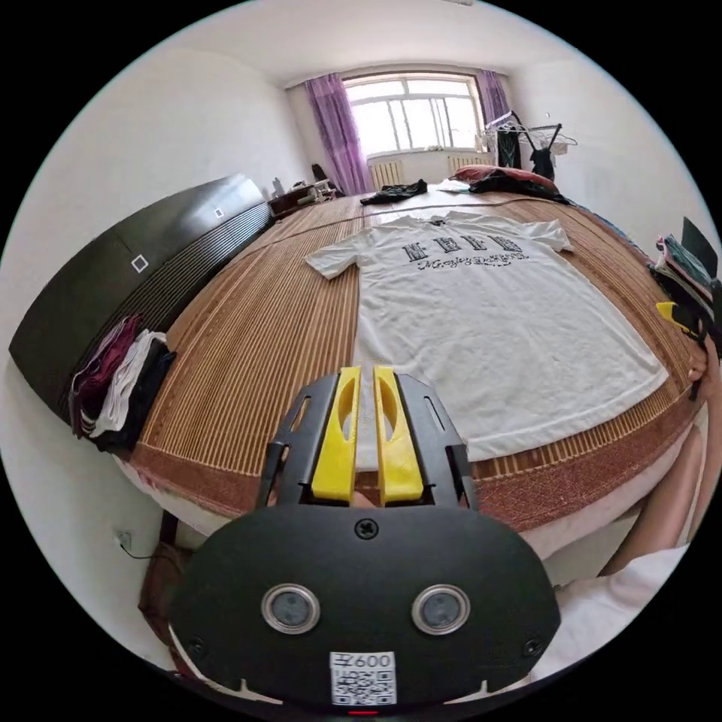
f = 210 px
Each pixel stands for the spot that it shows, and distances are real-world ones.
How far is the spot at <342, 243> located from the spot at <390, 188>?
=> Around 136.8 cm.
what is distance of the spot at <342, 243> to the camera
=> The camera is 97.4 cm from the spot at <342, 243>.
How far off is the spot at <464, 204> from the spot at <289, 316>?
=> Around 139.0 cm, point to point.
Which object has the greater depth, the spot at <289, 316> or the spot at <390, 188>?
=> It would be the spot at <390, 188>.
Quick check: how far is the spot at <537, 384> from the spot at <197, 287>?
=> Close to 223.8 cm.
